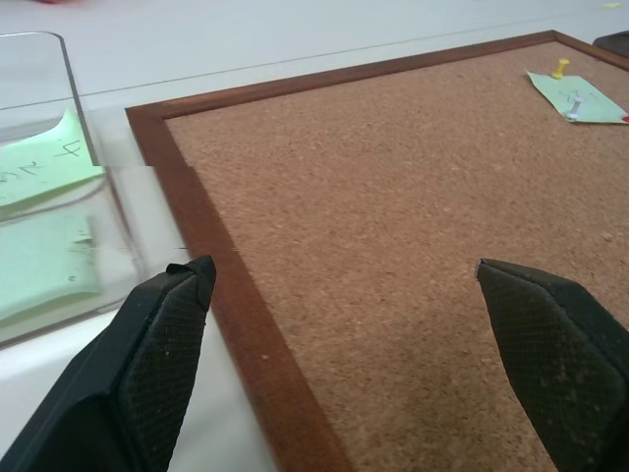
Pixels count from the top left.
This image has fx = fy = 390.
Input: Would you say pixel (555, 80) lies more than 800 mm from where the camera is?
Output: no
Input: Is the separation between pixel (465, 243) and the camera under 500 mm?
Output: yes
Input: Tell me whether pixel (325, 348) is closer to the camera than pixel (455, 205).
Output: yes
